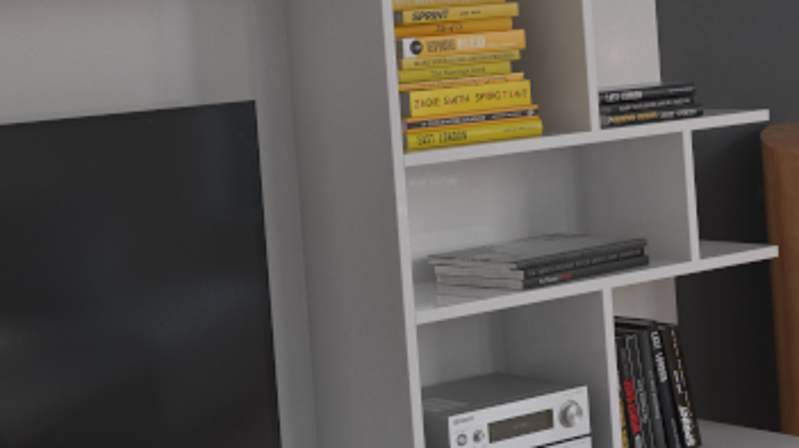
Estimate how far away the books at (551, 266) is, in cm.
354.5
